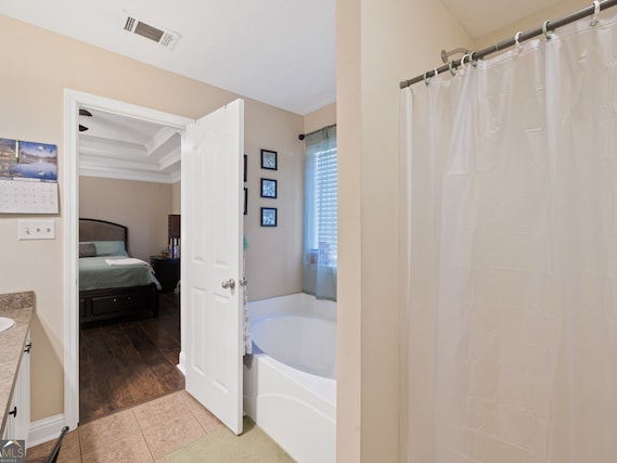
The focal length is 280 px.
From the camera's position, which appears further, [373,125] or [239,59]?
[239,59]

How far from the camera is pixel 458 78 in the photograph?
1.04 metres

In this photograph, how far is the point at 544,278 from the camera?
91cm

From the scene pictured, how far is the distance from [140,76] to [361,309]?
2.20m

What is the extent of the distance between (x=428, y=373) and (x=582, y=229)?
2.33 ft

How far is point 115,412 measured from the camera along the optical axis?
193cm

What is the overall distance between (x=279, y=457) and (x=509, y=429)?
1.23 metres

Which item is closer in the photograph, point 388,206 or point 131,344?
point 388,206

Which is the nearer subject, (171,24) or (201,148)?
(171,24)

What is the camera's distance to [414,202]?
1166 mm

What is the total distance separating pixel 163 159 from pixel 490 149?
18.6 feet

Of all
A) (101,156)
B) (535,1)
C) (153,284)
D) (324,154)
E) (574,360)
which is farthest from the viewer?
(101,156)

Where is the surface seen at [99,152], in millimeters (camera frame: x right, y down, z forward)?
(-3518, -1329, 4666)

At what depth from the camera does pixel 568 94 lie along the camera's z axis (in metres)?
0.85

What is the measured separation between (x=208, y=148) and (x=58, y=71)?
96cm

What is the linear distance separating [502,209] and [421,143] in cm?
38

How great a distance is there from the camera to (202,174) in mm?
2101

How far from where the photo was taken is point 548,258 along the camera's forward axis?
896 millimetres

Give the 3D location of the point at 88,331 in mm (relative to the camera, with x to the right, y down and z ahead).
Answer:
(-2684, 1213, 3383)

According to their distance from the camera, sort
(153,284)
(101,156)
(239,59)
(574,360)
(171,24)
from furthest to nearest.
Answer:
1. (101,156)
2. (153,284)
3. (239,59)
4. (171,24)
5. (574,360)

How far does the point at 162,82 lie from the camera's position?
210 centimetres

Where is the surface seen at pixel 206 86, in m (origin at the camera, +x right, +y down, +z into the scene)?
(-0.85, -1.21, 2.34)

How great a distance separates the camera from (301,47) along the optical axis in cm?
186
